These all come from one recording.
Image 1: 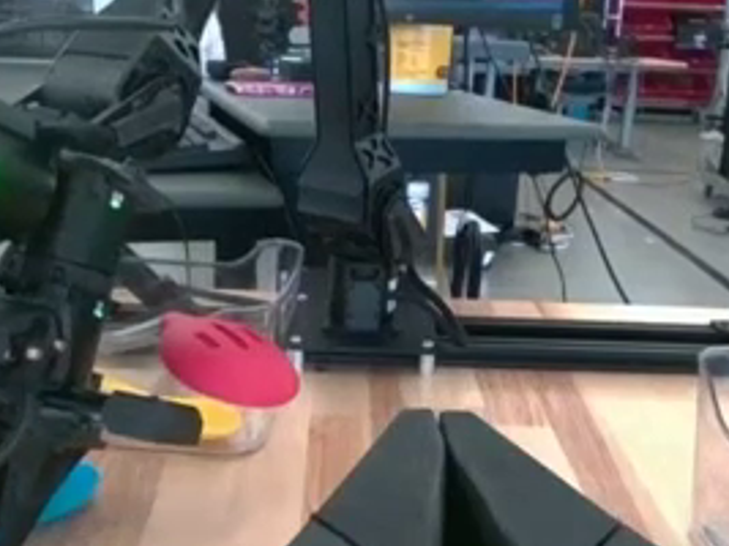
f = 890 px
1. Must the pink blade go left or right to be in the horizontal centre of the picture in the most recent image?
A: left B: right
B
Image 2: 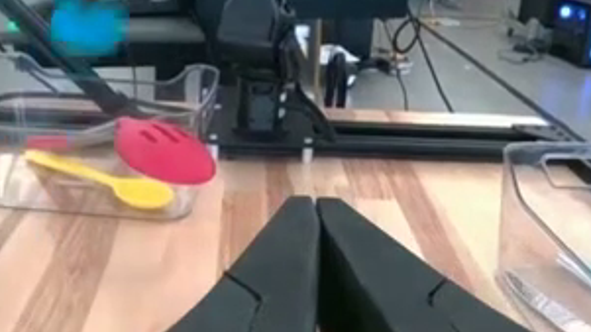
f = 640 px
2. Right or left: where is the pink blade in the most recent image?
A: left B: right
A
